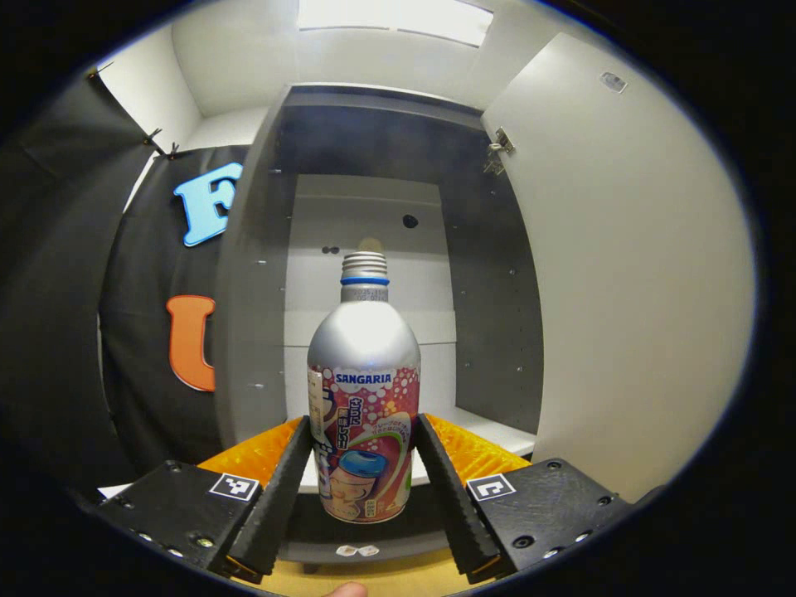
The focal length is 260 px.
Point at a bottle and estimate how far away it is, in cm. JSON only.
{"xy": [364, 359], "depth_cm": 11.3}
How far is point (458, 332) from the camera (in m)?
0.508
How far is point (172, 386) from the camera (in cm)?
49.4
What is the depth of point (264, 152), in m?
0.253
